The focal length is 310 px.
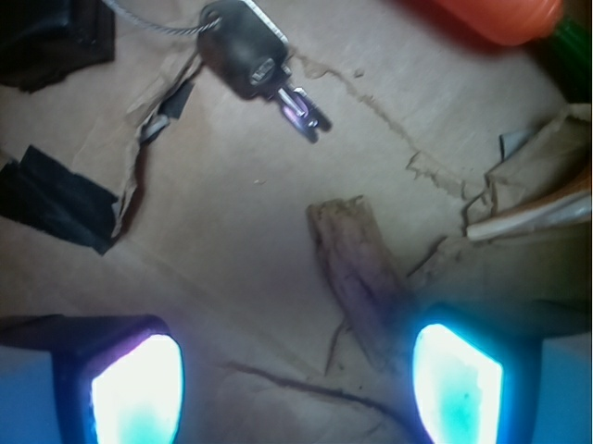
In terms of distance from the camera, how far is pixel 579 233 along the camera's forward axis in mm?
98

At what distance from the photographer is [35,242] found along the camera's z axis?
11.9cm

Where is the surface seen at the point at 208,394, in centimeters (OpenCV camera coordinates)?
(-3.1, 7.1, 12.5)

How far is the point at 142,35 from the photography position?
0.100 metres

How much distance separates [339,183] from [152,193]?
0.068m

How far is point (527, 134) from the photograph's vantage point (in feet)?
0.315

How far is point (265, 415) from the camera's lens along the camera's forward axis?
0.123m

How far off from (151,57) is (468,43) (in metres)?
0.106

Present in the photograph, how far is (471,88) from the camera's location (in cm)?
9.6

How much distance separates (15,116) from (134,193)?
0.059m

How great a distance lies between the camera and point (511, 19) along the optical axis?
0.075 m

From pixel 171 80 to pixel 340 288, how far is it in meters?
0.089

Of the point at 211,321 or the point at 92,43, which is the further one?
the point at 211,321

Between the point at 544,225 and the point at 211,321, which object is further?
the point at 211,321

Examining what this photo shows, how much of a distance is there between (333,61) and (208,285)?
0.091m

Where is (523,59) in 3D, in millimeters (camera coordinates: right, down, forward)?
(80, -55, 92)

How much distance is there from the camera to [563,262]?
101 millimetres

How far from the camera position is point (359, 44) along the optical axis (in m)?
0.096

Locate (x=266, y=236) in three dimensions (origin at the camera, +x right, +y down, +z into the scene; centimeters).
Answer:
(-0.6, 0.4, 11.2)

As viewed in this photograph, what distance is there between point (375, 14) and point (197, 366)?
0.145 meters
